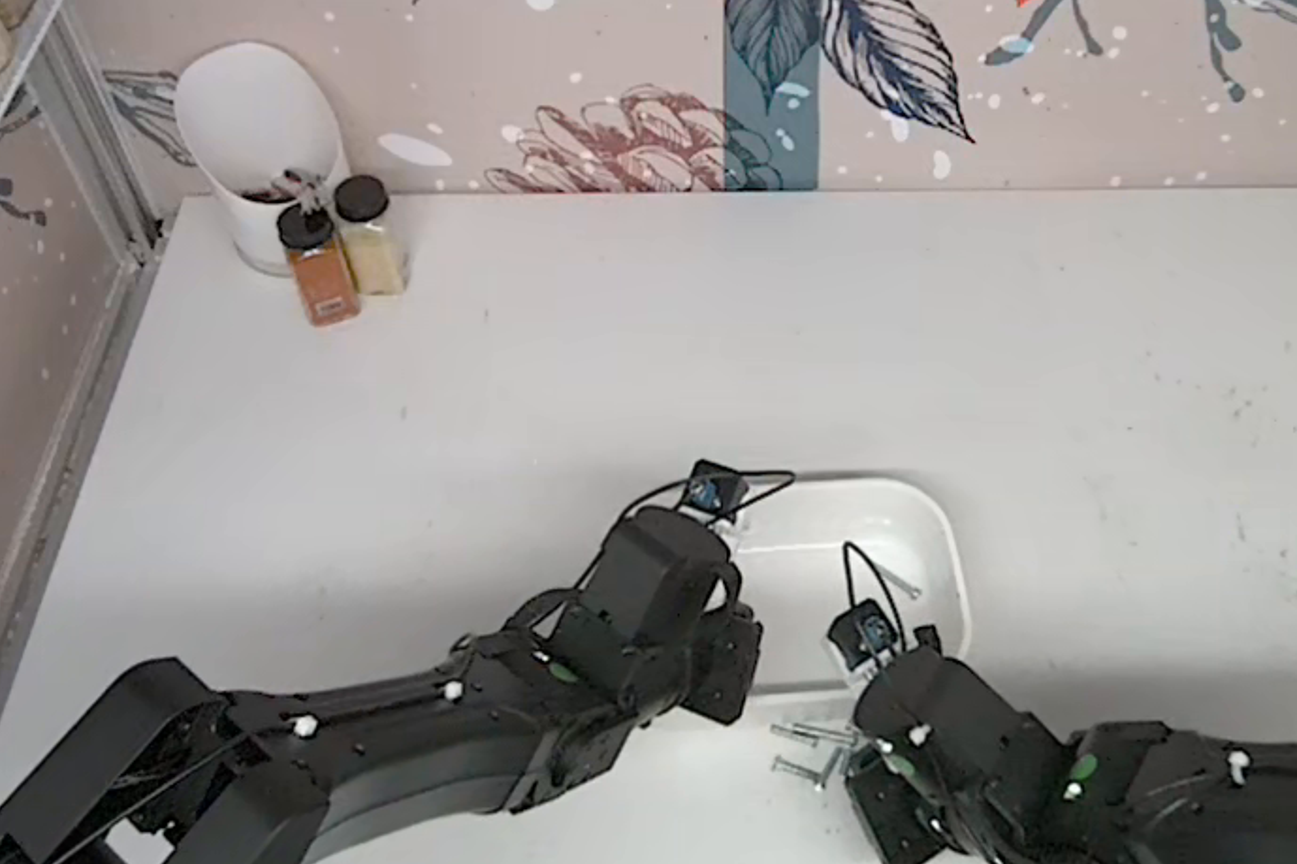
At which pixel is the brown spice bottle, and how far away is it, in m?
(328, 288), 1.129 m
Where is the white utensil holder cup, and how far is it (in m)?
(256, 121), 1.129 m
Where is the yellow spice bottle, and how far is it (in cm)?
(368, 230), 112.1 cm
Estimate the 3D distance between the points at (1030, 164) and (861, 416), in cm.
31.7
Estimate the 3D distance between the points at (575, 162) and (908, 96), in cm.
30.6
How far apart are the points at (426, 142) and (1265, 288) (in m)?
0.749
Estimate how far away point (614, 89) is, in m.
1.200
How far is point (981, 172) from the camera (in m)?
1.258
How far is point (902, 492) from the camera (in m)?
0.977
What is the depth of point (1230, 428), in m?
1.092
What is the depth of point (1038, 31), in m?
1.166
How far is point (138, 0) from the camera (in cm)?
111.5
